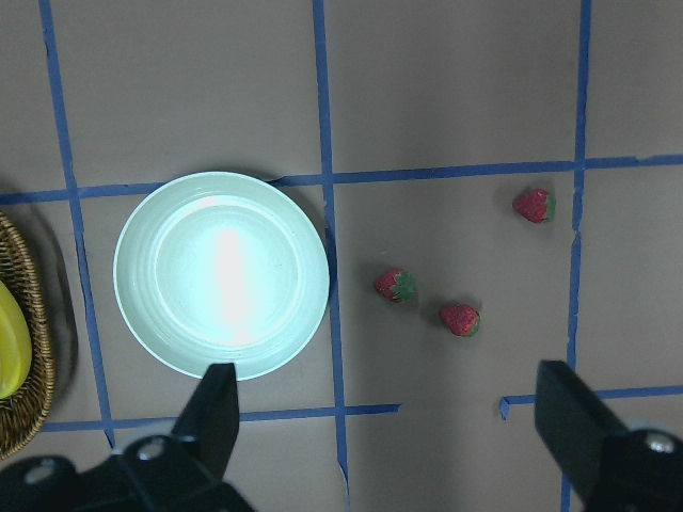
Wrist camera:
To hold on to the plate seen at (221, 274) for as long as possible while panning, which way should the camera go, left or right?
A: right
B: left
B
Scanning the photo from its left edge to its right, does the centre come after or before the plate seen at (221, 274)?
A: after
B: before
A
